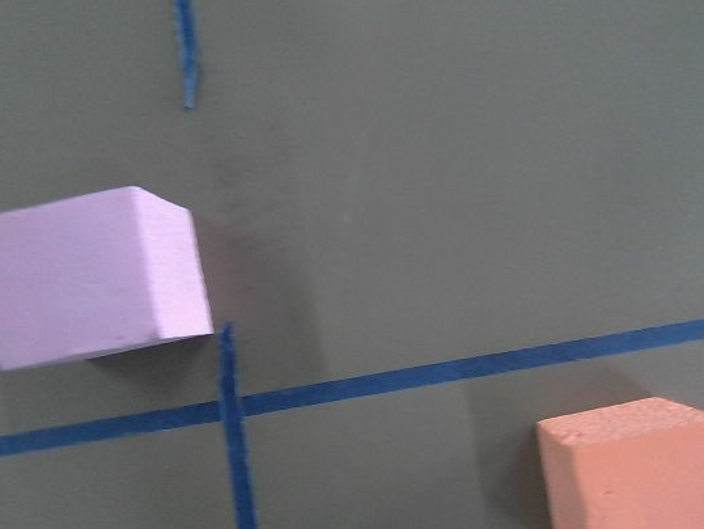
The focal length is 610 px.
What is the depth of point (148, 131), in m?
0.291
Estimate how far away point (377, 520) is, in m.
0.289
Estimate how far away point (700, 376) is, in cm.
29.3
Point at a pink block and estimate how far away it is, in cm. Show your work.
Location: (97, 270)
Endpoints: (77, 196), (107, 354)
Size in pixels = √((107 − 77)² + (354 − 196)²) = 161 px
Real size ≈ 6.1 cm
Distance from the camera = focal length × real size / size in pixels = 610 × 6.1 / 161 = 23.1 cm
